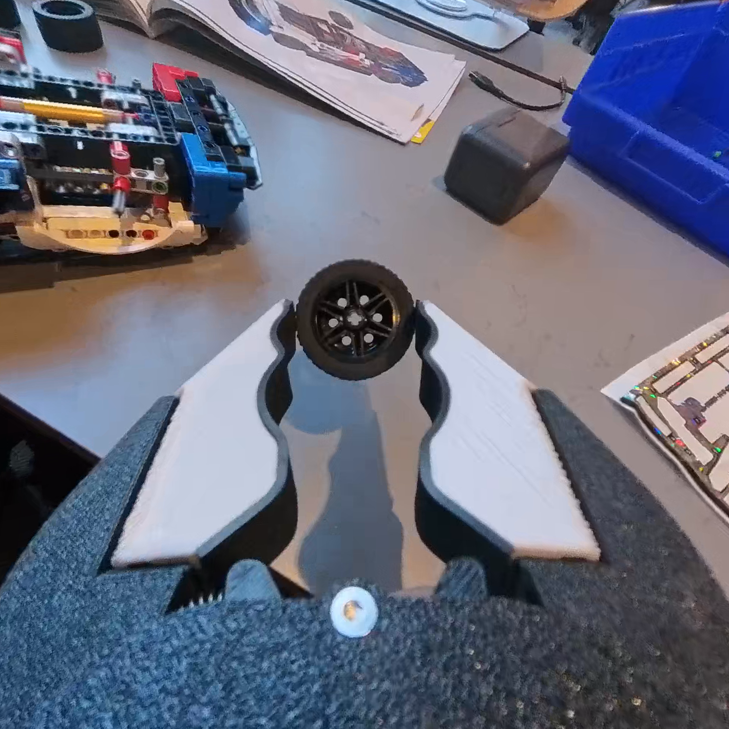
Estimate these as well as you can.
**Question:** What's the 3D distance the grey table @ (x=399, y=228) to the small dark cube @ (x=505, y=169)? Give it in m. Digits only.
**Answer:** 0.080

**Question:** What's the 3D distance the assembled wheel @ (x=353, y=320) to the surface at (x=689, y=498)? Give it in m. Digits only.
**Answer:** 0.193

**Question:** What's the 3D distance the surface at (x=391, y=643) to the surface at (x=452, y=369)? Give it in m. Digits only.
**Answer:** 0.063

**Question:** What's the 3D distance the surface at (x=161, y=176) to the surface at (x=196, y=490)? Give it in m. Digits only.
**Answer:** 0.176

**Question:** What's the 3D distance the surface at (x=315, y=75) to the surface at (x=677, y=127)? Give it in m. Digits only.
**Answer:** 0.420

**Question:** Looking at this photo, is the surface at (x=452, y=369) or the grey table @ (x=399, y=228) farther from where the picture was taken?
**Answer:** grey table @ (x=399, y=228)

